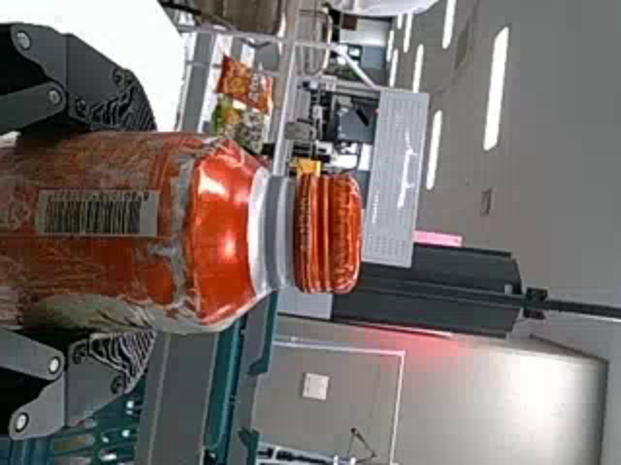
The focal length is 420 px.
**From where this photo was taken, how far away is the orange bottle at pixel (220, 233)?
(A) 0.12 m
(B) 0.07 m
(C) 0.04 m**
A

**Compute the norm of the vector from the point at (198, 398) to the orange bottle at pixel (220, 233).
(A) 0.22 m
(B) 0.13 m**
A

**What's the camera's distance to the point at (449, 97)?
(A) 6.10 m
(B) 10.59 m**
A

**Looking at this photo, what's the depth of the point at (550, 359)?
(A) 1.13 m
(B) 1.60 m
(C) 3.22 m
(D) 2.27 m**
D

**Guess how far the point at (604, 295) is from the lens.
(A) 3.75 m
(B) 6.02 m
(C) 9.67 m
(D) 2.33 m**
D

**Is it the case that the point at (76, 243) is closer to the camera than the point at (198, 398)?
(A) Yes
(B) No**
A

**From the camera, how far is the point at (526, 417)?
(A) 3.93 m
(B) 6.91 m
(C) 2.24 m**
C

